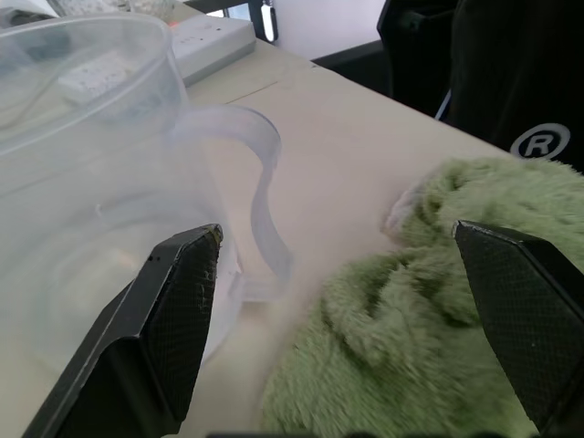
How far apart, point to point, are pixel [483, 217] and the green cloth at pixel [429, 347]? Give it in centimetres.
4.6
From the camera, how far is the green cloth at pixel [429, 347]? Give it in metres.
0.098
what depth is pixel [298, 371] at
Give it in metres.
0.105
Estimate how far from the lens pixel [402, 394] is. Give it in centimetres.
9.6
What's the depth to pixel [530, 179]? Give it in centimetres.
12.1
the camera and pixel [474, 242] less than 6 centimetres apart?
nope
